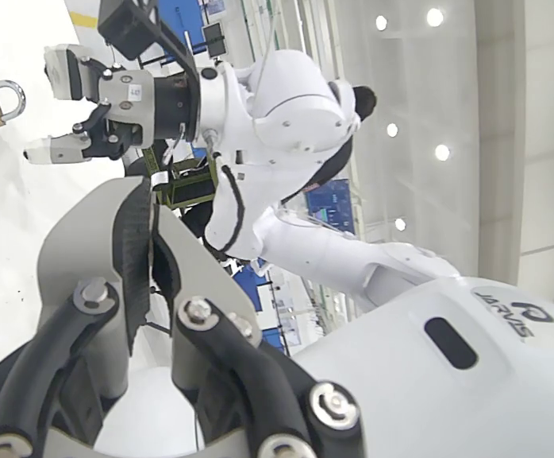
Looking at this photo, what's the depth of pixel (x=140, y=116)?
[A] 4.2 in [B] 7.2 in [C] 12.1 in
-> C
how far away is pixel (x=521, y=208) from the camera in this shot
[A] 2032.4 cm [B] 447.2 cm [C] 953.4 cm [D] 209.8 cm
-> B
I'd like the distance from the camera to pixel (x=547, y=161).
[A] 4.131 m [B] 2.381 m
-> A
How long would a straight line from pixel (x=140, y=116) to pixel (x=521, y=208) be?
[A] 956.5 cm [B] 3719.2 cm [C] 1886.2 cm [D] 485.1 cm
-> D
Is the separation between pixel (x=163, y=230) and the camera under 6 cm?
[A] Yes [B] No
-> B
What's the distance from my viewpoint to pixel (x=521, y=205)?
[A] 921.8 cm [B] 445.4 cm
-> B
